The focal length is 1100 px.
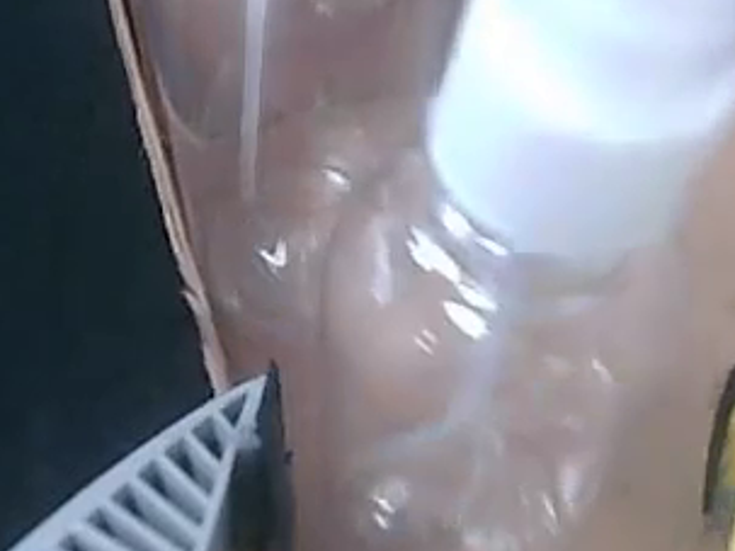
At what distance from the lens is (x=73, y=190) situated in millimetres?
241

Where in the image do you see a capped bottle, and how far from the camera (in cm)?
[585,158], 9.3 cm

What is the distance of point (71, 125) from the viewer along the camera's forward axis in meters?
0.251

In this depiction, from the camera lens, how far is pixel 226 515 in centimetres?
10.9

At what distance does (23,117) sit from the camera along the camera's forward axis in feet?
0.826

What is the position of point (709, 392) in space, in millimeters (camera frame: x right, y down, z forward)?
(67, 23, 214)

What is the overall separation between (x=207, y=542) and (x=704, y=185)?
0.169 metres

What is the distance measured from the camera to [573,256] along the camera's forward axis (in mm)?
106

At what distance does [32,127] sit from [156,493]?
16.1 cm

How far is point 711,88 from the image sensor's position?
9.0 cm

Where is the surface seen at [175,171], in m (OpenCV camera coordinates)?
(-0.032, -0.018, 0.186)

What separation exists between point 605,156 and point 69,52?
0.649 feet

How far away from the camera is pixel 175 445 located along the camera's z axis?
11.6 centimetres

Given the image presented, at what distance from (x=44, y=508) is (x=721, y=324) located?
135mm

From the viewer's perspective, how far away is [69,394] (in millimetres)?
215
